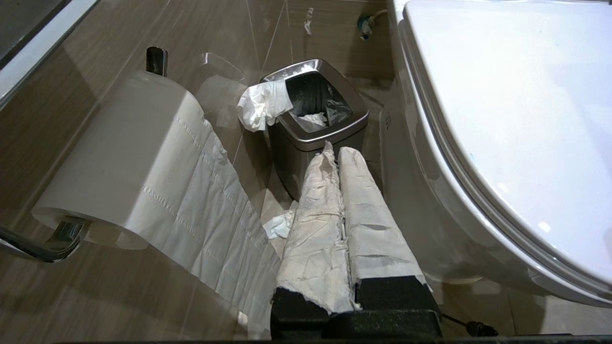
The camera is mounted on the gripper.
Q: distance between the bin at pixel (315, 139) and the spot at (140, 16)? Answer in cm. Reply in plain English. Close to 34.0 cm.
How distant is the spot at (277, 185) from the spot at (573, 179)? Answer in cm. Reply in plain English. roughly 60.7 cm
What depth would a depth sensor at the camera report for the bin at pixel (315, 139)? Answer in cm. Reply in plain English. I'd estimate 56.3 cm.
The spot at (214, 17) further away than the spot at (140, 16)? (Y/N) Y.
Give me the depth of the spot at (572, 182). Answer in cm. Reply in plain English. Roughly 33.3 cm from the viewpoint.
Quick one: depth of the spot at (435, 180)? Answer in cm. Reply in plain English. Estimated at 40.8 cm.
